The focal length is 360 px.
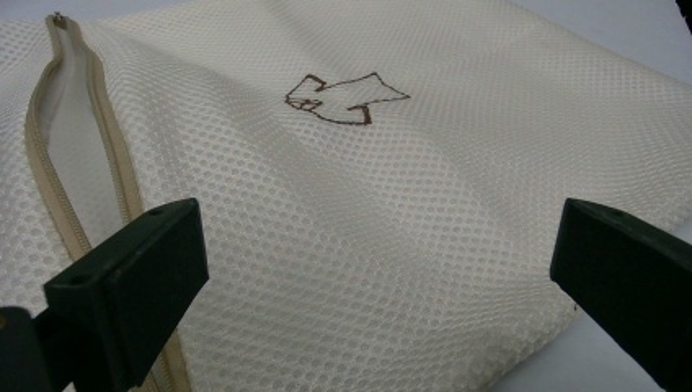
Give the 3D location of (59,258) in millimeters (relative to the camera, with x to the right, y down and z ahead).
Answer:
(-96, 21, 118)

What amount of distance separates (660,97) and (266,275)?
0.255 metres

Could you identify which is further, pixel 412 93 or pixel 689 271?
pixel 412 93

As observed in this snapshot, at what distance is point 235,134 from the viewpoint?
0.149m

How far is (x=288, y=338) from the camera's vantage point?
119 millimetres

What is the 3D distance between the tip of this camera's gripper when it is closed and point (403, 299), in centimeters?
3.8

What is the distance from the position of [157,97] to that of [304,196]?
3.00 inches

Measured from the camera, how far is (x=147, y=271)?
0.215ft

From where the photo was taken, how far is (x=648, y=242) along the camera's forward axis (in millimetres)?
69

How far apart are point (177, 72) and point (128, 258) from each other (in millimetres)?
130

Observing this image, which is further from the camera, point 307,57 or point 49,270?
point 307,57

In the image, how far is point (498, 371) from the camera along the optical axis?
117mm

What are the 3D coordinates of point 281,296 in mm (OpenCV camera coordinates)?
(-22, 35, 123)

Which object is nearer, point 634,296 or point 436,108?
point 634,296

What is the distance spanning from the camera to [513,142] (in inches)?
7.54

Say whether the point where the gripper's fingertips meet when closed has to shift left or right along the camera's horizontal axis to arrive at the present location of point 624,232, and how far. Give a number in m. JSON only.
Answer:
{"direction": "right", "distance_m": 0.049}

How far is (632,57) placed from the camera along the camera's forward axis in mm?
252

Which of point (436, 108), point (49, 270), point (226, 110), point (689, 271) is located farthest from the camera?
point (436, 108)

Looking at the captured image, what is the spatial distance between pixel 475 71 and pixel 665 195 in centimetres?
12.1

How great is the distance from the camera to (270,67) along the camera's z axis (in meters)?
0.217

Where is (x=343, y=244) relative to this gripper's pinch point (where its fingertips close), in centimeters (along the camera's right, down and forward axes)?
(-0.9, 1.0, 2.5)

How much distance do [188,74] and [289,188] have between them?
7.9cm

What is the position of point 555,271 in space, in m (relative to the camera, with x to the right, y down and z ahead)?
(0.054, 0.019, 0.091)

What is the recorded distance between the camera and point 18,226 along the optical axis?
0.123 metres

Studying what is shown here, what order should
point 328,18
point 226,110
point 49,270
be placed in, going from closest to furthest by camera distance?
point 49,270
point 226,110
point 328,18

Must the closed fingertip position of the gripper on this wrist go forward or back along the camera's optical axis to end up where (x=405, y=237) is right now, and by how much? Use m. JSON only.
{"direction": "forward", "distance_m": 0.037}

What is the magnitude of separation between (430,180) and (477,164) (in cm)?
3.2
